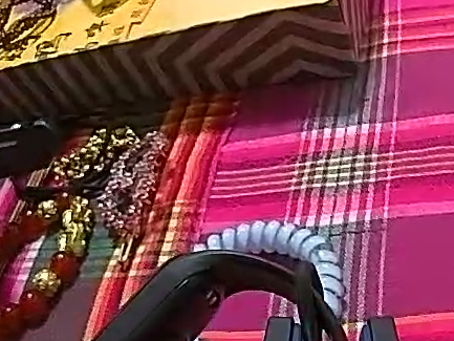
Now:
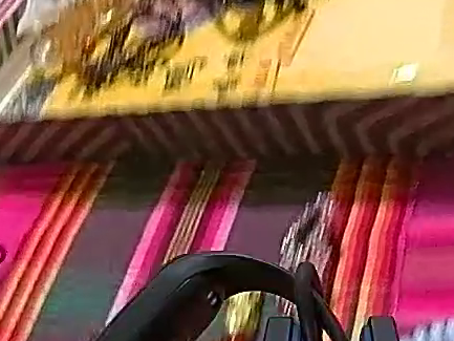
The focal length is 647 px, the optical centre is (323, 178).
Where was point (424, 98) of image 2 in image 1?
[227, 27]
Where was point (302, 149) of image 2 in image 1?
[137, 92]
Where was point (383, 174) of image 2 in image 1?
[207, 106]
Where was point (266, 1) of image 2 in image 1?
out of view
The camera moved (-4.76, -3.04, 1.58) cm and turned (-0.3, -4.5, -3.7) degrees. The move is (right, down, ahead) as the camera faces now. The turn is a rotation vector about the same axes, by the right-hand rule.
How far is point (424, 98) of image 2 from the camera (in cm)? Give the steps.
Same point in image 1: (227, 27)
Lens distortion: small
Corrected for the turn = (227, 27) rotated by (0.3, 4.5, 3.7) degrees = (288, 20)
Disparity in x = 288 - 424 = -136 px
Pixels from centre = 288 - 323 = -35 px
Depth = (focal length × move right - pixels from centre × move ahead) / disparity = (647 × (-4.76) - (-35) × 1.58) / (-136) = (-3079.72 - (-55.3)) / (-136) = -3024.42 / (-136) = 22.2 cm
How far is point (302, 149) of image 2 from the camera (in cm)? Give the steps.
Same point in image 1: (137, 92)
Lens distortion: too large to triangulate
Depth ≈ 25.7 cm
